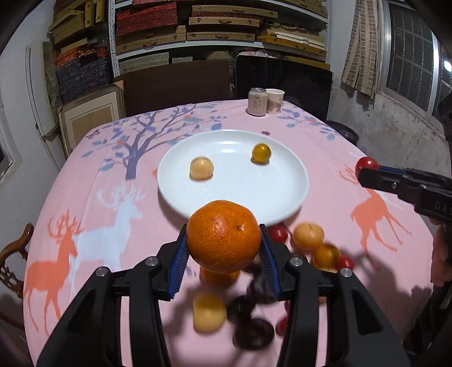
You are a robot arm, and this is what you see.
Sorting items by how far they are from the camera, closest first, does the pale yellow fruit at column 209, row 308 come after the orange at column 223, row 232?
yes
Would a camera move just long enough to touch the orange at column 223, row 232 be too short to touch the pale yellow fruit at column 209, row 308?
yes
